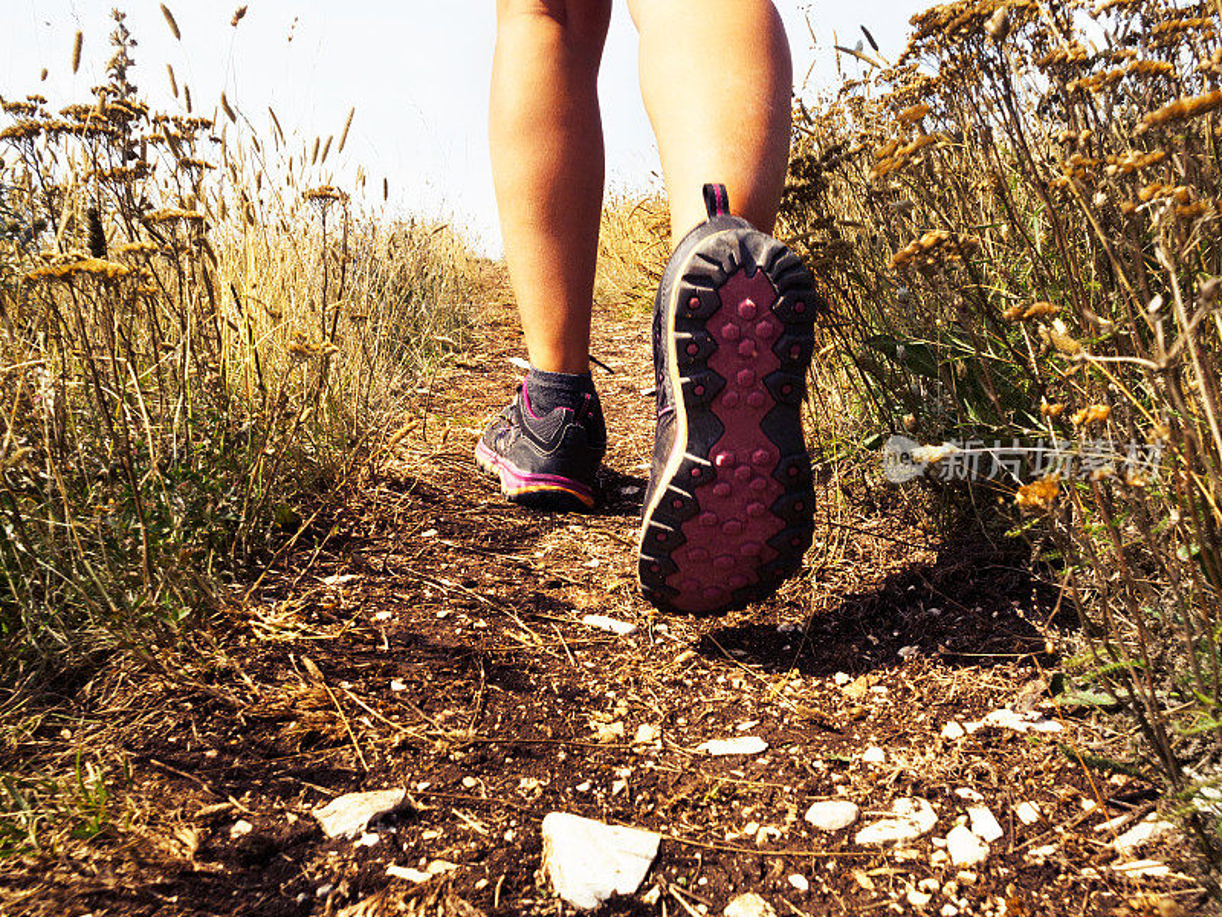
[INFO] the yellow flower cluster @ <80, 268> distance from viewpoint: 79.9 centimetres
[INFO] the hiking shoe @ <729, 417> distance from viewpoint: 82.8 centimetres
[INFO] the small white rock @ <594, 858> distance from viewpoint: 70.7 centimetres
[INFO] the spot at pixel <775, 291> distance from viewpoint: 81.9 centimetres
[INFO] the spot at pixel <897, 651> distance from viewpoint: 91.7 centimetres
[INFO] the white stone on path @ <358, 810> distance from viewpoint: 73.9 centimetres
